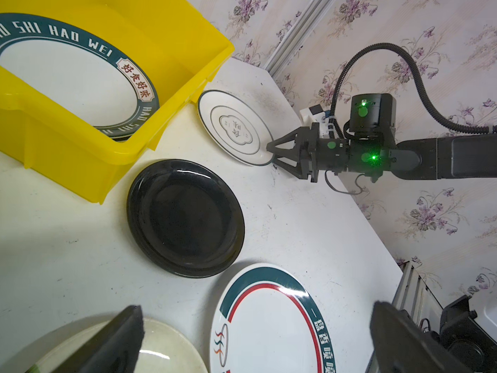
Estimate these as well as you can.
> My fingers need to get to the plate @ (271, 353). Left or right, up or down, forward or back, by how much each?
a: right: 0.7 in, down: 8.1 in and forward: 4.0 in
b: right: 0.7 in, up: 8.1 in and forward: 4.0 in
a
